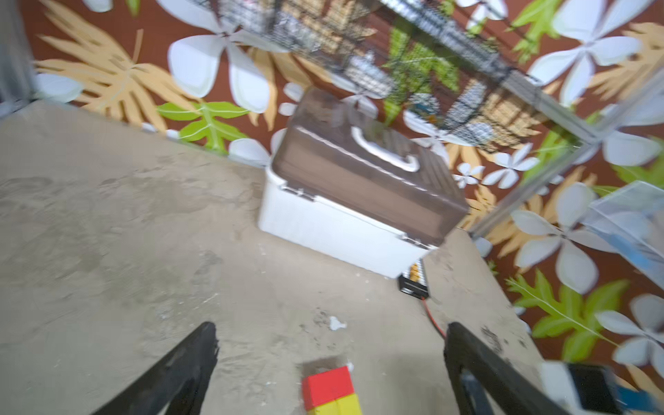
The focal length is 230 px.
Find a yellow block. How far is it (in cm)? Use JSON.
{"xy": [347, 401], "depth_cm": 29.4}
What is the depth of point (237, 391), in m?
0.28
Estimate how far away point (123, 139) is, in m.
0.44
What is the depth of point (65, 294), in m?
0.27
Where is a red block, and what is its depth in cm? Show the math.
Location: (326, 386)
Edges: (303, 395), (350, 377)
Size in the image = sqrt((350 - 303)**2 + (395 - 377)**2) = 50 px
Physical size ~ 6.4 cm
Depth = focal length * physical size / size in the image = 230 * 6.4 / 50 = 29.4 cm
